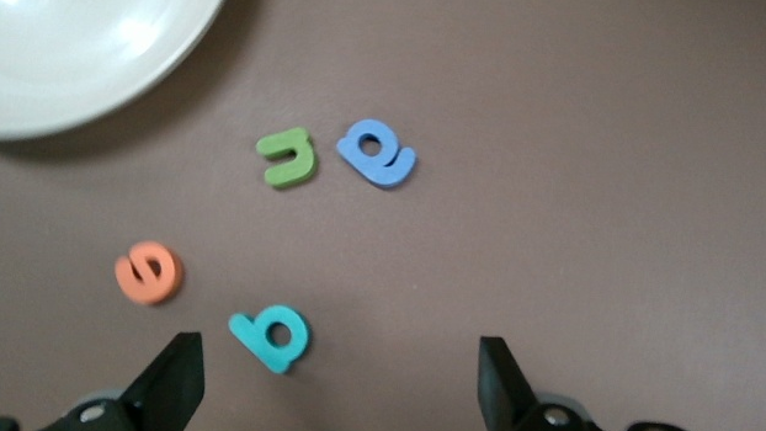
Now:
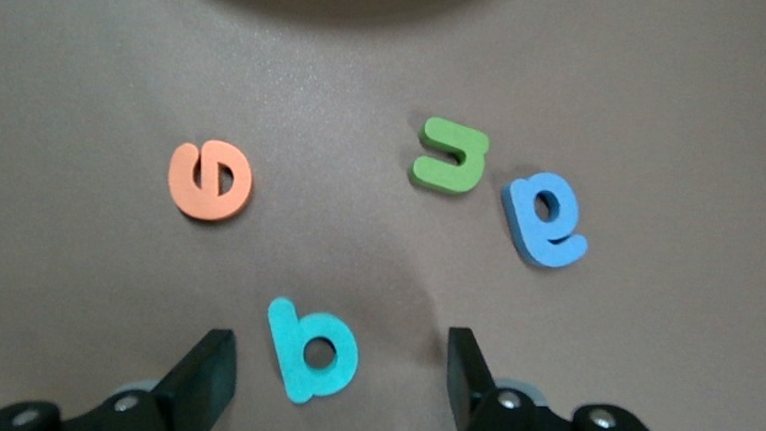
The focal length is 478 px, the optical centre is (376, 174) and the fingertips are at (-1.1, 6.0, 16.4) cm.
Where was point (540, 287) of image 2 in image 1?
[402, 198]
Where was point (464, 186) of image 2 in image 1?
[306, 169]
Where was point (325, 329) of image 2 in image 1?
[273, 317]
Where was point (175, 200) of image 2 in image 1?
[134, 299]
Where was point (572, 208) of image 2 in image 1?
[388, 134]
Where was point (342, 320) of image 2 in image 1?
[281, 304]
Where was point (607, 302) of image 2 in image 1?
[457, 178]
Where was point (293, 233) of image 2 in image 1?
[220, 270]
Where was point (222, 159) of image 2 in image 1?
[146, 253]
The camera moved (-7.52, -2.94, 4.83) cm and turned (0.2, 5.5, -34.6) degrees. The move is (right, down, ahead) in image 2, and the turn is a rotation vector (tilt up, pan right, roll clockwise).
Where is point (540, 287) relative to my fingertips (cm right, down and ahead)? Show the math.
Match in image 1: (402, 198)
Lens distortion: small
With the camera's turn undone = (402, 198) rotated by (-0.2, -5.5, 34.6) degrees = (340, 197)
Parallax in x = 340 − 540 = -200 px
Pixels from centre = 340 − 376 = -36 px
Depth = (focal length × move right − pixels from centre × move ahead) / parallax = (478 × (-7.52) − (-36) × 4.83) / (-200) = (-3594.56 − (-173.88)) / (-200) = -3420.68 / (-200) = 17.1 cm
Right of the camera = (x − centre x) × depth / focal length = (540 − 376) × 17.1 / 478 = 5.9 cm
Down from the camera = (y − centre y) × depth / focal length = (287 − 174) × 17.1 / 478 = 4.0 cm
From the fingertips = (right, down, depth) − fingertips = (5.9, 4.0, 17.1) − (-1.1, 6.0, 16.4) = (7.0, -2.0, 0.7) cm
Between the fingers? no
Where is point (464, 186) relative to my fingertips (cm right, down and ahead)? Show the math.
Match in image 1: (306, 169)
Lens distortion: small
With the camera's turn undone = (306, 169) rotated by (-0.2, -5.5, 34.6) degrees = (276, 117)
Parallax in x = 276 − 464 = -188 px
Pixels from centre = 276 − 376 = -100 px
Depth = (focal length × move right − pixels from centre × move ahead) / parallax = (478 × (-7.52) − (-100) × 4.83) / (-188) = (-3594.56 − (-483)) / (-188) = -3111.56 / (-188) = 16.6 cm
Right of the camera = (x − centre x) × depth / focal length = (464 − 376) × 16.6 / 478 = 3.1 cm
Down from the camera = (y − centre y) × depth / focal length = (186 − 174) × 16.6 / 478 = 0.4 cm
From the fingertips = (right, down, depth) − fingertips = (3.1, 0.4, 16.6) − (-1.1, 6.0, 16.4) = (4.2, -5.6, 0.2) cm
Between the fingers? no
